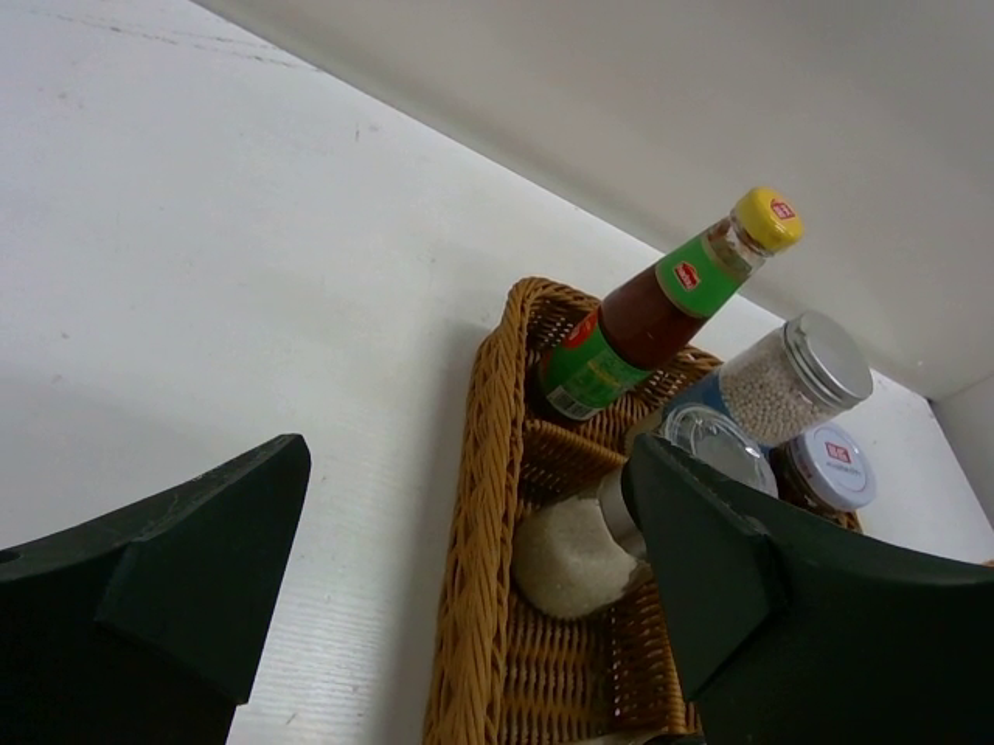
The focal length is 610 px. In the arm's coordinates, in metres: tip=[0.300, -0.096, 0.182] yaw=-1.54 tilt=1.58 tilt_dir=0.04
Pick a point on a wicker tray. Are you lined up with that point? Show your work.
Wicker tray: at (522, 675)
Going straight down, the gripper lands at: (278, 638)
Offset right in the picture ~ 0.120 m
Offset up in the picture ~ -0.002 m
Picture right, in the arm's axes = (cos(yaw), sin(yaw)) = (cos(-1.54), sin(-1.54)) = (0.031, -1.000)
Picture up, in the arm's axes = (-sin(yaw), cos(yaw)) = (1.000, 0.031)
Move = offset right * picture right + offset up * picture up = 0.120 * (0.031, -1.000) + (-0.002) * (1.000, 0.031) = (0.002, -0.120) m
Target = tip + move = (0.300, -0.096) + (0.002, -0.120) = (0.302, -0.216) m
Length of the move = sqrt(0.002**2 + (-0.120)**2) = 0.120 m
Lined up (within 0.02 m)? 0.120 >= 0.02, so no
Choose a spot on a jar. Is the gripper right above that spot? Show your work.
Jar: at (823, 469)
Going straight down, the gripper lands at: (278, 638)
Offset right in the picture ~ 0.277 m
Offset up in the picture ~ 0.113 m
Picture right, in the arm's axes = (cos(yaw), sin(yaw)) = (cos(-1.54), sin(-1.54)) = (0.031, -1.000)
Picture up, in the arm's axes = (-sin(yaw), cos(yaw)) = (1.000, 0.031)
Move = offset right * picture right + offset up * picture up = 0.277 * (0.031, -1.000) + 0.113 * (1.000, 0.031) = (0.122, -0.273) m
Target = tip + move = (0.300, -0.096) + (0.122, -0.273) = (0.422, -0.369) m
Length of the move = sqrt(0.122**2 + (-0.273)**2) = 0.299 m
Lined up (within 0.02 m)? 0.299 >= 0.02, so no
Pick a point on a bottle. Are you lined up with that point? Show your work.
Bottle: at (654, 314)
Going straight down, the gripper lands at: (278, 638)
Offset right in the picture ~ 0.132 m
Offset up in the picture ~ 0.154 m
Picture right, in the arm's axes = (cos(yaw), sin(yaw)) = (cos(-1.54), sin(-1.54)) = (0.031, -1.000)
Picture up, in the arm's axes = (-sin(yaw), cos(yaw)) = (1.000, 0.031)
Move = offset right * picture right + offset up * picture up = 0.132 * (0.031, -1.000) + 0.154 * (1.000, 0.031) = (0.158, -0.127) m
Target = tip + move = (0.300, -0.096) + (0.158, -0.127) = (0.458, -0.223) m
Length of the move = sqrt(0.158**2 + (-0.127)**2) = 0.203 m
Lined up (within 0.02 m)? 0.203 >= 0.02, so no
